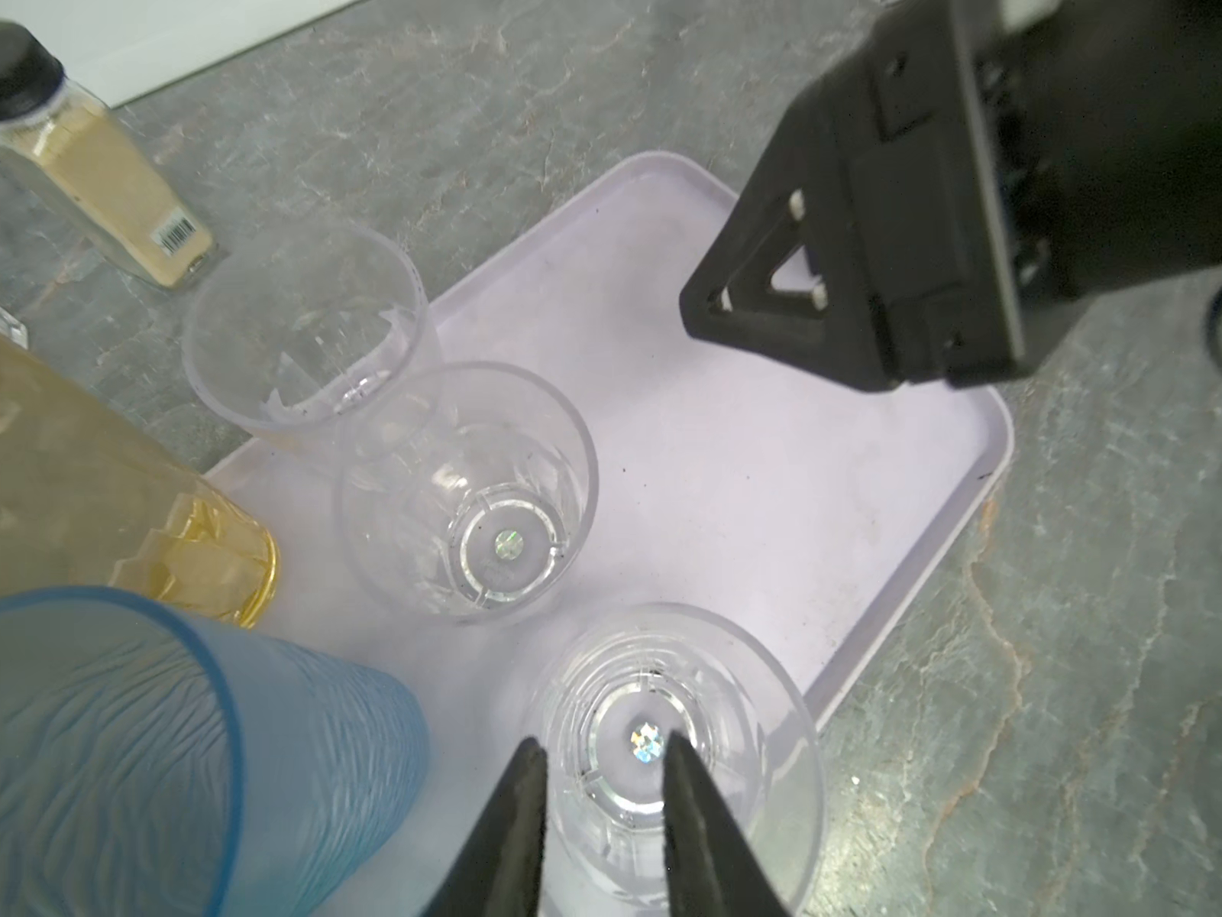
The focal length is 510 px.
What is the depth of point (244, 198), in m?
0.325
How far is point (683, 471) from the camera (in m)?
0.261
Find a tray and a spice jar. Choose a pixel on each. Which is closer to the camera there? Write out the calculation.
Tray: pixel (792, 494), depth ≈ 25.8 cm
Spice jar: pixel (39, 119), depth ≈ 22.0 cm
Comparison: 22.0 < 25.8
Answer: spice jar
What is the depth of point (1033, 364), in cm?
9.5
